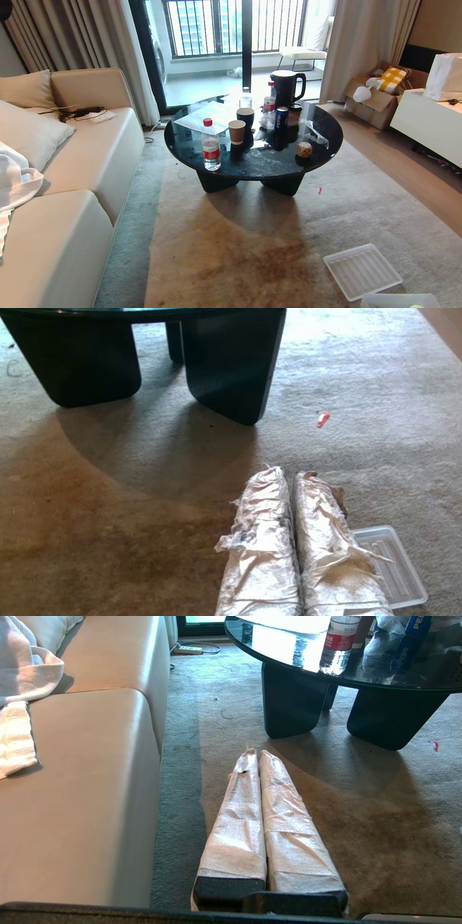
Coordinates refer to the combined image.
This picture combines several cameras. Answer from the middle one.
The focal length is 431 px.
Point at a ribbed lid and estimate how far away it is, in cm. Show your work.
Position in the image: (391, 569)
Opposite edges: (371, 527), (412, 605)
Size in pixels = √((412 - 371)² + (605 - 527)²) = 88 px
Real size ≈ 18.7 cm
Depth = focal length · real size / size in pixels = 431 · 18.7 / 88 = 91.6 cm
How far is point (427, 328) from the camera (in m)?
1.536
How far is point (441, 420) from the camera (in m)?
1.185
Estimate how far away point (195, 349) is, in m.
1.079
